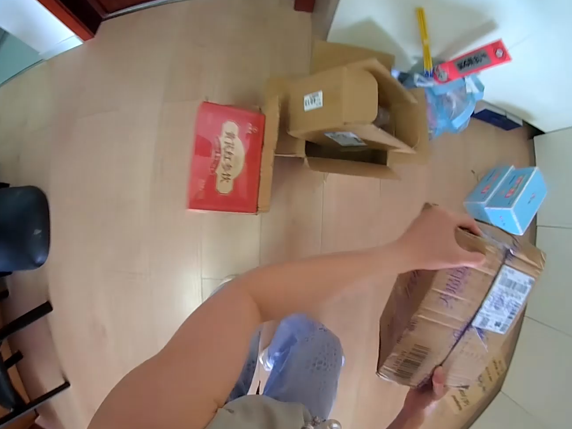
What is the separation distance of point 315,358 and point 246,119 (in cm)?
54.7

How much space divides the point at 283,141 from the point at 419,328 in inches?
22.61

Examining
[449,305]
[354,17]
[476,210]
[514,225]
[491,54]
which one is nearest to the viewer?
[449,305]

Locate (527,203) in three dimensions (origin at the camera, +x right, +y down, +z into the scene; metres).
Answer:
(0.810, -0.066, 0.644)

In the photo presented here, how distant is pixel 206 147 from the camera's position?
1.893ft

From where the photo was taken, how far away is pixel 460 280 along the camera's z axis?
0.292 metres

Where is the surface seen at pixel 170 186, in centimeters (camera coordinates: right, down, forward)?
(-39.3, -10.1, 86.1)

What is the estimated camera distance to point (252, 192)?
2.098ft

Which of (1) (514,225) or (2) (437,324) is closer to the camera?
(2) (437,324)

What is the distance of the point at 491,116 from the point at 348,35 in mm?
707

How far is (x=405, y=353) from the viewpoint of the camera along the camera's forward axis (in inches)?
13.27

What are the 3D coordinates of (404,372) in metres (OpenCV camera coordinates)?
(0.188, 0.245, 0.344)

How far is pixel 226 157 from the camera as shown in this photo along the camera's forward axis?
0.597m

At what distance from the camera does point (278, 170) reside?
86.7 centimetres

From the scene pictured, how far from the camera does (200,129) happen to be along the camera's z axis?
1.894 ft

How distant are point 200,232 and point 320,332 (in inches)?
21.00

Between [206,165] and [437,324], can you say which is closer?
[437,324]

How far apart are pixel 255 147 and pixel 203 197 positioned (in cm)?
17.8

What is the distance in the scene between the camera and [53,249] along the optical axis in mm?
820

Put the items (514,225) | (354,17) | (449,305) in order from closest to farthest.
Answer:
(449,305)
(354,17)
(514,225)

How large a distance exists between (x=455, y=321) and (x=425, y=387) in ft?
0.473

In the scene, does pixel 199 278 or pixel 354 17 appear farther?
pixel 199 278

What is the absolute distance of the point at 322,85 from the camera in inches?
23.37
